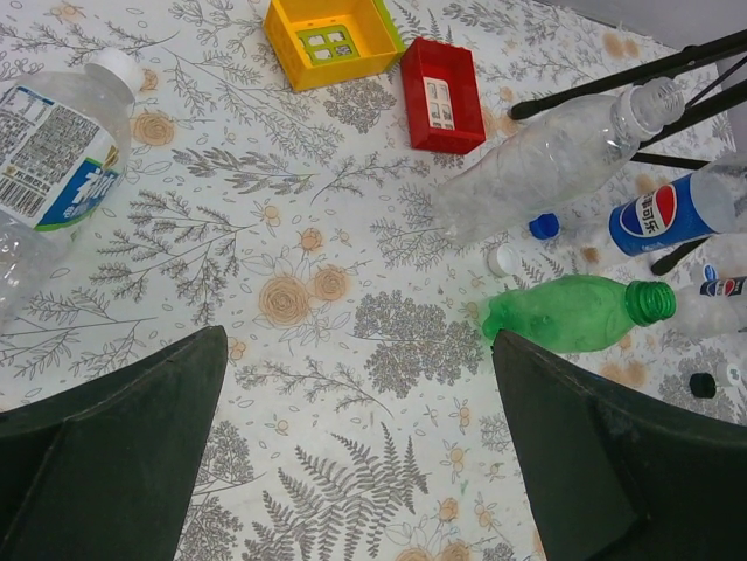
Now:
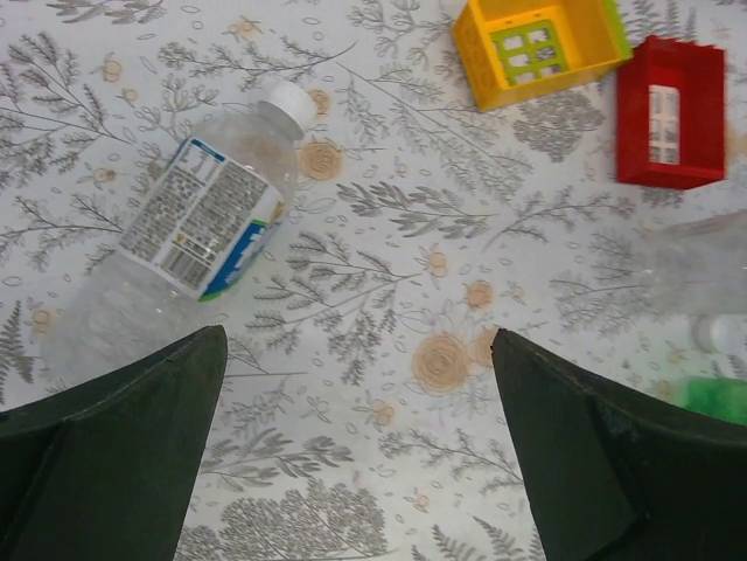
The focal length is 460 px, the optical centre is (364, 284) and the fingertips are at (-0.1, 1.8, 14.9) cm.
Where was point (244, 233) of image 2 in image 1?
[78, 168]
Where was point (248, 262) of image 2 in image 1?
[86, 204]
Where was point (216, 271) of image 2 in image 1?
[51, 201]
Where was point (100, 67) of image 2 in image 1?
out of view
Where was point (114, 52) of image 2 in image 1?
out of view
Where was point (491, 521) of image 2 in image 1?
[347, 435]
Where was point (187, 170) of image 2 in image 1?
[14, 111]
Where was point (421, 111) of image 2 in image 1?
[244, 90]
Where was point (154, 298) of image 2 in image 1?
out of view
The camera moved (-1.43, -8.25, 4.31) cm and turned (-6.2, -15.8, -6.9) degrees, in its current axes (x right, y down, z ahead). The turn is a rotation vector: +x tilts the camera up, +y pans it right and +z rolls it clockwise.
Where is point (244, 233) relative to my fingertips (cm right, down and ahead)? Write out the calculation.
Match in image 1: (78, 168)
Lens distortion: small
Corrected for the turn = (78, 168) rotated by (6.2, 15.8, 6.9) degrees = (242, 106)
Parallax in y = 106 − 233 = -127 px
Pixels from centre = 106 − 284 = -178 px
Depth = (focal length × move down − pixels from centre × move ahead) / parallax = (460 × (-8.25) − (-178) × 4.31) / (-127) = (-3795 − (-767.18)) / (-127) = -3027.82 / (-127) = 23.8 cm
Right of the camera = (x − centre x) × depth / focal length = (244 − 364) × 23.8 / 460 = -6.2 cm
Down from the camera = (y − centre y) × depth / focal length = (233 − 284) × 23.8 / 460 = -2.6 cm
Offset = (right, down, depth) − fingertips = (-6.2, -2.6, 23.8) − (-0.1, 1.8, 14.9) = (-6.1, -4.4, 8.9) cm
Between the fingers? no
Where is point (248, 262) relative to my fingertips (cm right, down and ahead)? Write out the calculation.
Match in image 1: (86, 204)
Lens distortion: small
Corrected for the turn = (86, 204) rotated by (6.2, 15.8, 6.9) degrees = (246, 140)
Parallax in y = 140 − 262 = -122 px
Pixels from centre = 140 − 284 = -144 px
Depth = (focal length × move down − pixels from centre × move ahead) / parallax = (460 × (-8.25) − (-144) × 4.31) / (-122) = (-3795 − (-620.64)) / (-122) = -3174.36 / (-122) = 26.0 cm
Right of the camera = (x − centre x) × depth / focal length = (248 − 364) × 26.0 / 460 = -6.6 cm
Down from the camera = (y − centre y) × depth / focal length = (262 − 284) × 26.0 / 460 = -1.2 cm
Offset = (right, down, depth) − fingertips = (-6.6, -1.2, 26.0) − (-0.1, 1.8, 14.9) = (-6.5, -3.0, 11.1) cm
Between the fingers? no
